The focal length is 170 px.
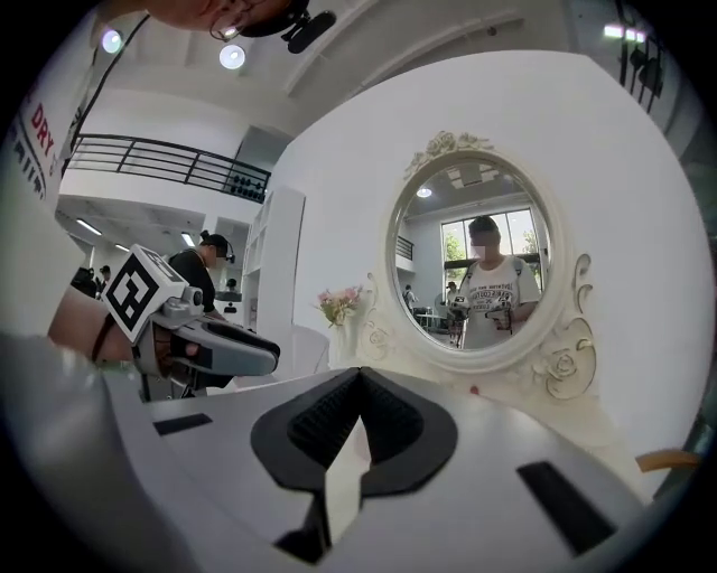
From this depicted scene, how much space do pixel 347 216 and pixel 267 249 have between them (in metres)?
0.641

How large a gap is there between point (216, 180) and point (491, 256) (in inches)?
170.01

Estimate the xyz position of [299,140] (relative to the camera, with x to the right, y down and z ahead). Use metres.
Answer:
(-0.847, -2.015, 1.858)

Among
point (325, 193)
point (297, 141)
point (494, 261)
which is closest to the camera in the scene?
point (494, 261)

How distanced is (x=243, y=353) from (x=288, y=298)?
1106mm

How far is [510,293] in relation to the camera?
327 mm

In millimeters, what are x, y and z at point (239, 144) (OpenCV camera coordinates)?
(-2785, -3221, 2711)

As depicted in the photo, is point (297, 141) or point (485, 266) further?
point (297, 141)

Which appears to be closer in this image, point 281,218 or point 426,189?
point 426,189

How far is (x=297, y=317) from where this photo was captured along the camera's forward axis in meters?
1.122

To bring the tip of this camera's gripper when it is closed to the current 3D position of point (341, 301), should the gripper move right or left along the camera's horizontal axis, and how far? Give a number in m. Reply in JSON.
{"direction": "left", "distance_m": 0.062}

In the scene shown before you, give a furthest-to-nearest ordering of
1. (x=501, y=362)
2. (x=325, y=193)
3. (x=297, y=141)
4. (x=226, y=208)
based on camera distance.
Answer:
(x=226, y=208) > (x=297, y=141) > (x=325, y=193) > (x=501, y=362)

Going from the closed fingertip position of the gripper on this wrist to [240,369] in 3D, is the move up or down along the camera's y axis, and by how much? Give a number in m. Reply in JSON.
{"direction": "down", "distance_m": 0.027}

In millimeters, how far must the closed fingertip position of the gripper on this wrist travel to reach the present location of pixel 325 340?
778

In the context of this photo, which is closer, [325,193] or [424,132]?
[424,132]

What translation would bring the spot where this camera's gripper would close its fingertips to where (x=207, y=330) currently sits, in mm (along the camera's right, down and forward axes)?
(-149, -6, 28)

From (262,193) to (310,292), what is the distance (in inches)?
131.51

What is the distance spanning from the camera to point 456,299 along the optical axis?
1.391 feet

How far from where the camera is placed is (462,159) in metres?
0.410

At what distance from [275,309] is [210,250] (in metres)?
0.704

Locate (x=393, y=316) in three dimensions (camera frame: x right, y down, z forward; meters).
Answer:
(0.103, 0.098, 0.516)

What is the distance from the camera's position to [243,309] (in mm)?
1515

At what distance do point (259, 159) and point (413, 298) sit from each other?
4.844 m

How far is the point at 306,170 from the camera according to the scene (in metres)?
1.366

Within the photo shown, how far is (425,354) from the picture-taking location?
1.402 feet

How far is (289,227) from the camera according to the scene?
1176 millimetres

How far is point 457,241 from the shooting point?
43.9 centimetres
